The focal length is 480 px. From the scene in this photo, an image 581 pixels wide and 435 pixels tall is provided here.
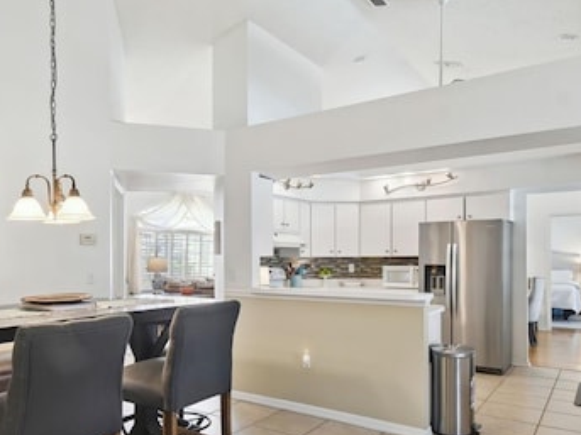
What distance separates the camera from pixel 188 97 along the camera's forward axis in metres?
6.33

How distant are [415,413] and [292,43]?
3.72 metres

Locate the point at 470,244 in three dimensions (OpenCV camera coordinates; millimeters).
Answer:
(2036, 338, 5787)

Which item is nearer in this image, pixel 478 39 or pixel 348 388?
pixel 348 388

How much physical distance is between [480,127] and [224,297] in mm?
2507

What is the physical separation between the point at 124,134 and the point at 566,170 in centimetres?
473

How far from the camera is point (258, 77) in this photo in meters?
4.72

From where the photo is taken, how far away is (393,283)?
6.68m

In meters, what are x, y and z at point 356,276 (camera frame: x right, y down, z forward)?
(1.00, 0.95, 7.63)

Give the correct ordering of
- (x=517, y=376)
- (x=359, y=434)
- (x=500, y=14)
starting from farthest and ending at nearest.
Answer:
(x=517, y=376) → (x=500, y=14) → (x=359, y=434)

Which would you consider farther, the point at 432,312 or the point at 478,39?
the point at 478,39

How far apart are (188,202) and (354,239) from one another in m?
3.50

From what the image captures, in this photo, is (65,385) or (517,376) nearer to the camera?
(65,385)

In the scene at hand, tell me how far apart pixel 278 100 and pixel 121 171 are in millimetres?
1783

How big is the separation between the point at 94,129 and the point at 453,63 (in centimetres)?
363

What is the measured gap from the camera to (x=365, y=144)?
3771 millimetres

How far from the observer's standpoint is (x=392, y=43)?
198 inches

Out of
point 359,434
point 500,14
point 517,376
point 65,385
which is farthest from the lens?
point 517,376

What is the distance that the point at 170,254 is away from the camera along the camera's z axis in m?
8.86

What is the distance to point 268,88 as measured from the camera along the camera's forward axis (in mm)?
4844

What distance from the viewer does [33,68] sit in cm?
351

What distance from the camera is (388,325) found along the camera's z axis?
3648 millimetres

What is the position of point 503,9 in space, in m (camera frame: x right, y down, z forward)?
(1.65, -1.61, 4.16)
